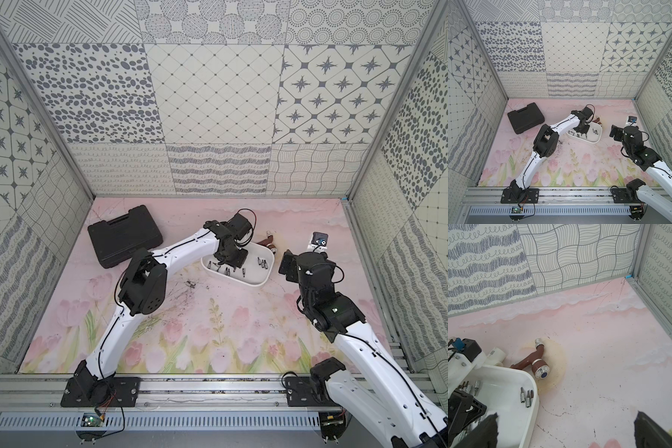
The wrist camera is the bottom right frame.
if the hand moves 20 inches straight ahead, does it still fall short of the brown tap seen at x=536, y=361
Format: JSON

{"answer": false}

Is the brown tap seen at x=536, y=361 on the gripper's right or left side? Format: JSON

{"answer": "left"}

